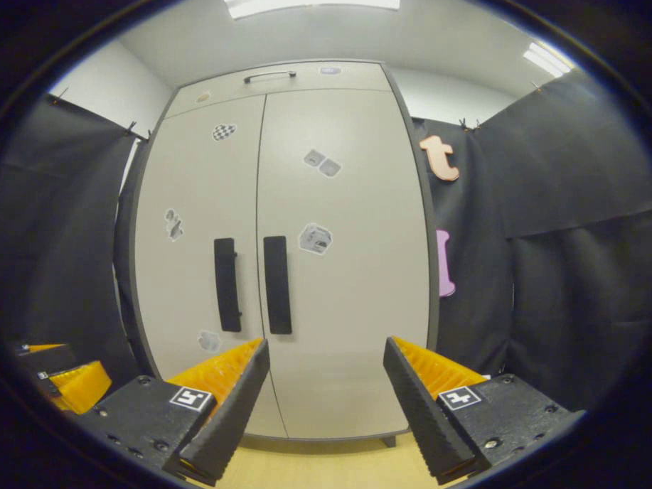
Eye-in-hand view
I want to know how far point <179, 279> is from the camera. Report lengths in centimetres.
31.4 cm
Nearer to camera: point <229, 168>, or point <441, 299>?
point <229, 168>
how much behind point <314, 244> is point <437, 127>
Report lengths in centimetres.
61.6 cm
